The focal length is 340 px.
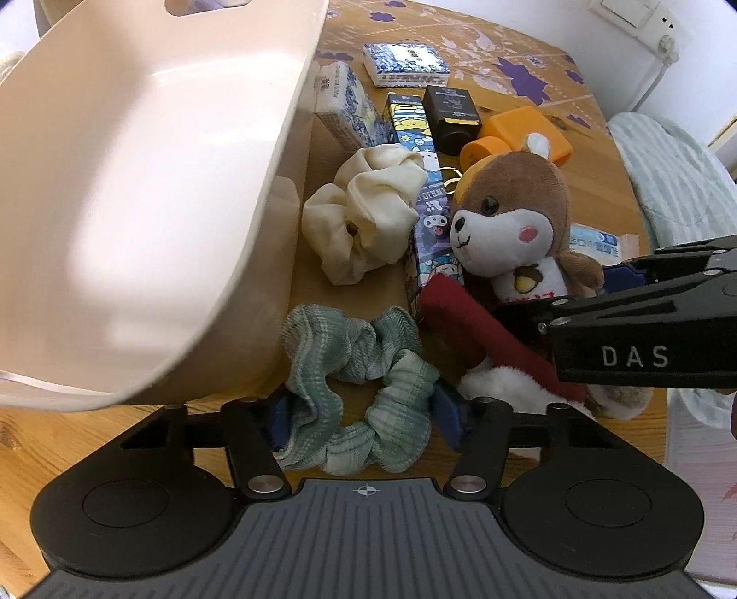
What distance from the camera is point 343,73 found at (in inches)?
6.36

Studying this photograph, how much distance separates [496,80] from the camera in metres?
0.268

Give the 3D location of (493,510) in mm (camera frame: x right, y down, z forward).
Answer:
(23, 39, 52)

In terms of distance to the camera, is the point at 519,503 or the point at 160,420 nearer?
the point at 519,503

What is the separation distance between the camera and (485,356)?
0.141 metres

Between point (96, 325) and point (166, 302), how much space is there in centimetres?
5.3

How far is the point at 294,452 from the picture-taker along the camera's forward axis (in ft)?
0.395

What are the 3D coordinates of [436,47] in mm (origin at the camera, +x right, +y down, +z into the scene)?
(70, -260, 275)

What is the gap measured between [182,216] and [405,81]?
0.197 metres

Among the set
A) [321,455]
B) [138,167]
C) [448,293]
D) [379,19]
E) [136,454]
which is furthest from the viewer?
[379,19]

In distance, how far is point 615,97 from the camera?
36.8 cm

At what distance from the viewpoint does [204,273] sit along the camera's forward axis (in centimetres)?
17.7

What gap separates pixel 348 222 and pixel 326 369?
0.069 meters

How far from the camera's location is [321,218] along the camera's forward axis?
6.20 inches

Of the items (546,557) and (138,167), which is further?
(138,167)

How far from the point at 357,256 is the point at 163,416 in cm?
11.1

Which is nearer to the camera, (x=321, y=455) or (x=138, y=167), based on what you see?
(x=321, y=455)

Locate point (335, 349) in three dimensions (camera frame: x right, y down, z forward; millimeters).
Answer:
(-12, 18, 128)

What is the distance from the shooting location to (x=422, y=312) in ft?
0.493

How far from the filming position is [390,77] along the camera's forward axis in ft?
0.753

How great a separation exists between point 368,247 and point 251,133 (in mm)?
135

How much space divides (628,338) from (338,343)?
98mm

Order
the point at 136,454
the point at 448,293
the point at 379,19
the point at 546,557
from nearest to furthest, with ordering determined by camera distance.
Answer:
the point at 546,557
the point at 136,454
the point at 448,293
the point at 379,19
